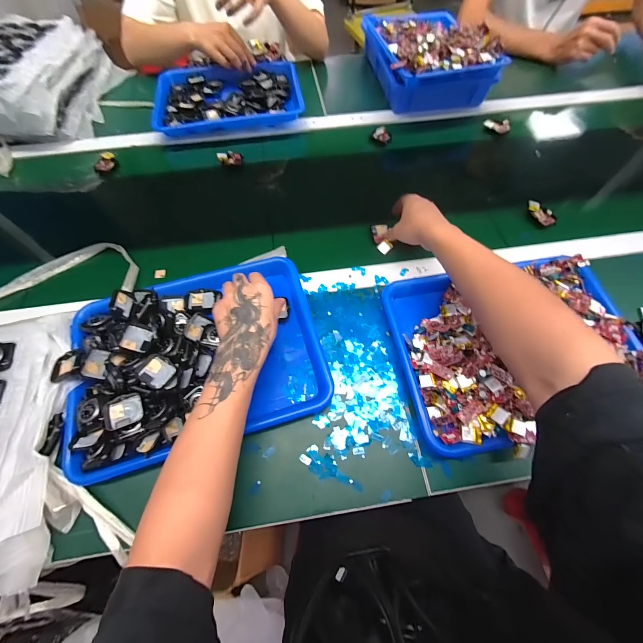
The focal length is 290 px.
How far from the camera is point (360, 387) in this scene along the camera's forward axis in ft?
1.311

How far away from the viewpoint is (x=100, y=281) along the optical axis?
1.995ft

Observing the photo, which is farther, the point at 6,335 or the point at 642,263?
the point at 642,263

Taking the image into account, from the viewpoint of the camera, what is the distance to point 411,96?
0.628m

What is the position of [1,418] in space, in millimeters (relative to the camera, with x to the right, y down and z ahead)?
(-370, 112, 331)

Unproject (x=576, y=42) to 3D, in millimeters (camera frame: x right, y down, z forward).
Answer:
(604, -660, 680)

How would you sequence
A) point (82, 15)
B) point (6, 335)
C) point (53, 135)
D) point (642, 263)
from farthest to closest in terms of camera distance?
1. point (82, 15)
2. point (53, 135)
3. point (642, 263)
4. point (6, 335)

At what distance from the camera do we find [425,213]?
1.347ft

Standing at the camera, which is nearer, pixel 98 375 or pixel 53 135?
pixel 98 375

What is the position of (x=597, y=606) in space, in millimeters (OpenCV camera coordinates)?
(182, 188, 189)

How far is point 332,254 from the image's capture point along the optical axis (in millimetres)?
531

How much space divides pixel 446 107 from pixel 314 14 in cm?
38.9

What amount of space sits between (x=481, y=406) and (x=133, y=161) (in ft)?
2.646

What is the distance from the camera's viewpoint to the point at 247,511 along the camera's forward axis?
1.113 feet

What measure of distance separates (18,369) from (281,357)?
32.2cm

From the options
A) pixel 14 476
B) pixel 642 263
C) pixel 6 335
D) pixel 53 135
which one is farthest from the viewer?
pixel 53 135

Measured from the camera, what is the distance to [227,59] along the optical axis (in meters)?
0.655

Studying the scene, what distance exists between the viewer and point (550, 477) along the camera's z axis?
233mm

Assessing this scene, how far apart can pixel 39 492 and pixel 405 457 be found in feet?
1.372

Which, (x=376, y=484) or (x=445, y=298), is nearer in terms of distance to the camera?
(x=376, y=484)

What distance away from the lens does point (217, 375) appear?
1.020 feet

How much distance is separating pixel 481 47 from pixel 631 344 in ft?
2.084

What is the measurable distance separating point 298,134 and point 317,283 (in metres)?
0.411
